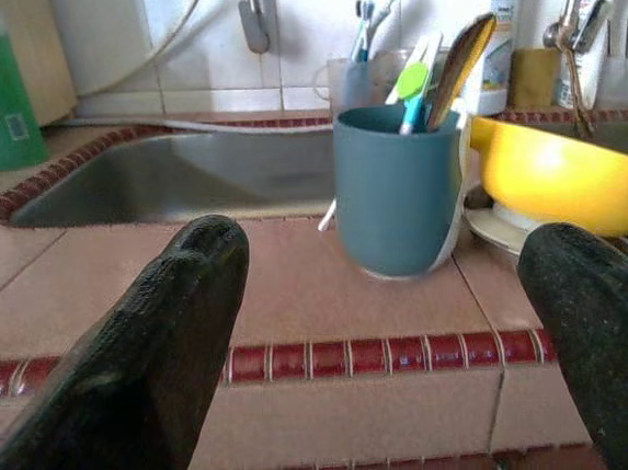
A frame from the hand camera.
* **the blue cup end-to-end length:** 11.6 cm
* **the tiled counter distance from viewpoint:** 28.3 cm
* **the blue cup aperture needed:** 7.7 cm
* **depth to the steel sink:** 66.5 cm
